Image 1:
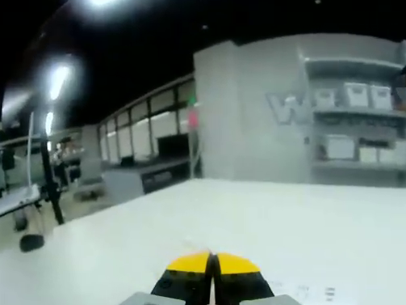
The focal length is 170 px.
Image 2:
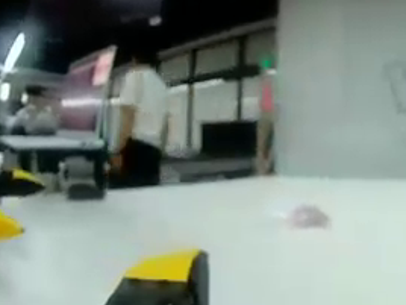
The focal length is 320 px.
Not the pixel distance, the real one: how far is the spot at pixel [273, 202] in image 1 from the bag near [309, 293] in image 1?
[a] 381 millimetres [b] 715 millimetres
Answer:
a
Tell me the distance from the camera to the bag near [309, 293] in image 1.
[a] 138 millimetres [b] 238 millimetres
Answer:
a
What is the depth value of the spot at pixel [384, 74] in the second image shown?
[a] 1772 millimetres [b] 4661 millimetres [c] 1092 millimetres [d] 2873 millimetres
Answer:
d
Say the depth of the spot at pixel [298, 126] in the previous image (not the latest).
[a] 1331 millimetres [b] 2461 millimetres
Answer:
b
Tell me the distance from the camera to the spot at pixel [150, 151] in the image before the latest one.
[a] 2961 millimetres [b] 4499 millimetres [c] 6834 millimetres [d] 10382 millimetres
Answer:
b
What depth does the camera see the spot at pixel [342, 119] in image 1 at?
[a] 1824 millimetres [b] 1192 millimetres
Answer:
a
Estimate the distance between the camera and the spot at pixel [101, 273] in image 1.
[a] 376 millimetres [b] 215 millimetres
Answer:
b
